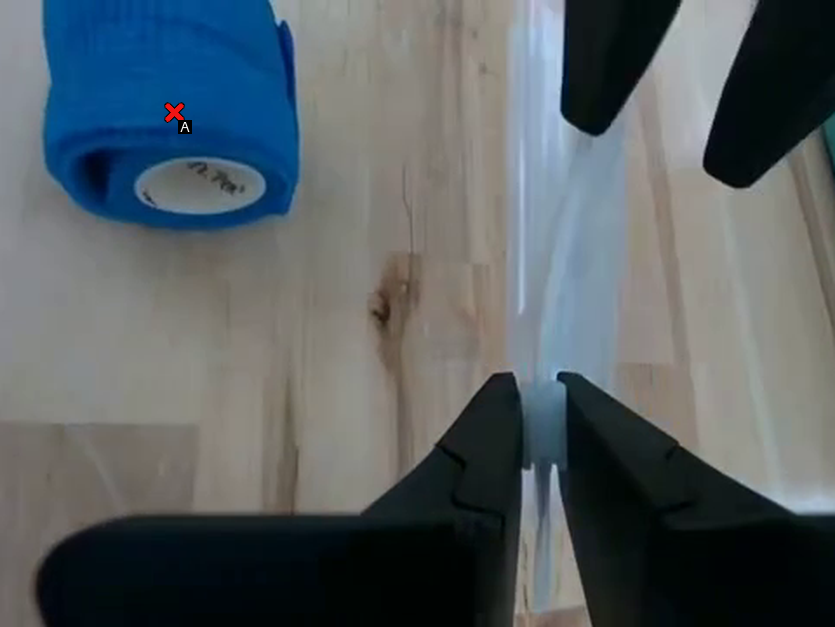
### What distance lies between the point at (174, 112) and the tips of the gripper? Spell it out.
Four inches

